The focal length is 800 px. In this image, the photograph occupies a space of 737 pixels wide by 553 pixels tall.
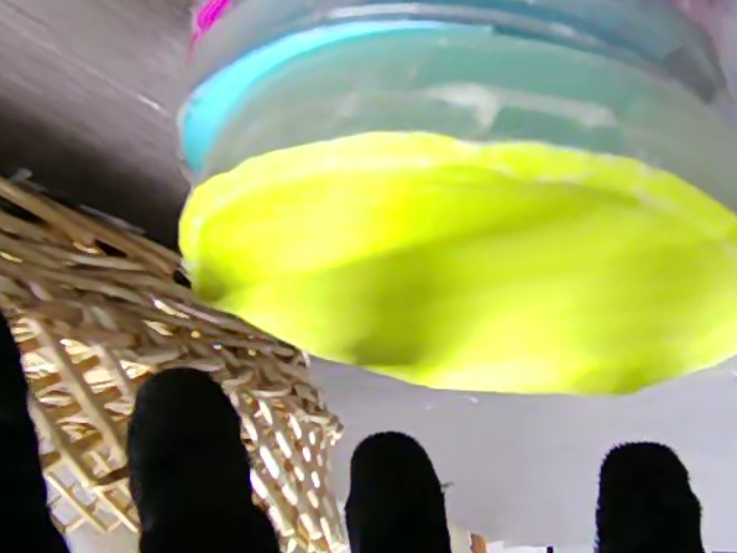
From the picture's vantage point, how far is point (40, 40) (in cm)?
15.8

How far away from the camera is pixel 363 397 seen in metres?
0.357

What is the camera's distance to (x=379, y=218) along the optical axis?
0.335 ft

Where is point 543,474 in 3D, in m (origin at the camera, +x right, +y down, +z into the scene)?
(0.109, 0.123, 0.488)

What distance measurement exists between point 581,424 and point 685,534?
0.829 ft

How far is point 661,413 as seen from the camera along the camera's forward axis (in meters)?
0.345

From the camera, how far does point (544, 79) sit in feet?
0.301

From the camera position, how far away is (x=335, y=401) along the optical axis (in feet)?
1.202

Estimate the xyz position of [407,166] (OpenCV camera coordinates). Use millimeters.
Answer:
(4, -12, 90)

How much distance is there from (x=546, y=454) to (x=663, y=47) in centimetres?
36.4

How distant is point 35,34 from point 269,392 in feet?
0.457

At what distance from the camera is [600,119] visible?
0.091 metres

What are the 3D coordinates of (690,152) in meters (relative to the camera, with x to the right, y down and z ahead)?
(0.038, -0.015, 0.095)

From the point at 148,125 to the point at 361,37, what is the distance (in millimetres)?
96

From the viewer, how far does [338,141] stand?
92 millimetres

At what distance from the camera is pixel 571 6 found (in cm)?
9.8
